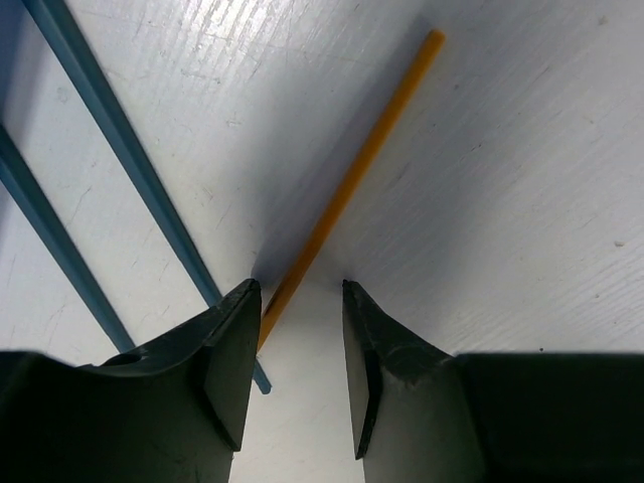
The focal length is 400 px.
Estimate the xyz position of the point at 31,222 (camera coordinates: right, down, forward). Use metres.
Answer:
(-0.099, -0.008, 0.137)

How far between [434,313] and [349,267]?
41 millimetres

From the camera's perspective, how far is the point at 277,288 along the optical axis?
15.5cm

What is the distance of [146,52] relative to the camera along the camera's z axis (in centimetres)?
10.6

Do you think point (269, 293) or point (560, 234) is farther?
point (269, 293)

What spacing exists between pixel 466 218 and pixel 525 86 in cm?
4.3

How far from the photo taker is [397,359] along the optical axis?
0.245 feet

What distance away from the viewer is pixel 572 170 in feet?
0.388

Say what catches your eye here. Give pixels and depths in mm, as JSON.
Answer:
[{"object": "orange stick", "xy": [352, 182], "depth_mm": 126}]

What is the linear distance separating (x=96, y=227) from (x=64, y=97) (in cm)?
4.7

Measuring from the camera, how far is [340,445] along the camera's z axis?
0.739 feet

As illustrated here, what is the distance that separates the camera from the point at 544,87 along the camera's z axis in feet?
0.344

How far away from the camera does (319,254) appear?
0.144 meters

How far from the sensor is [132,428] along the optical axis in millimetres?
54

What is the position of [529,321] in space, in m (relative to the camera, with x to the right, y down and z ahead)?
(0.086, 0.030, 0.157)

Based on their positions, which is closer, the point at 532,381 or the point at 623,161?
the point at 532,381

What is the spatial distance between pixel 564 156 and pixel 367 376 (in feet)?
0.308

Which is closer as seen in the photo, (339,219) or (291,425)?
(339,219)
